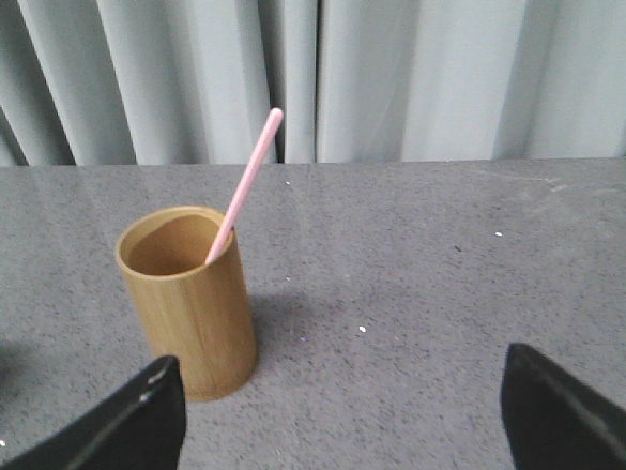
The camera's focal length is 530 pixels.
Query: If we only count the gripper's forward direction, how far is the bamboo cup from the fingertips, in inches?
Result: approximately 8.3 inches
Query: How far ahead of the fingertips is the pale pink chopstick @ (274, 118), measured along the gripper's pointing direction, in inches?
Result: approximately 9.3 inches
Query: Work out how far left or right the pale pink chopstick is from the claw. Use inches.
Result: 1.8 inches to the left
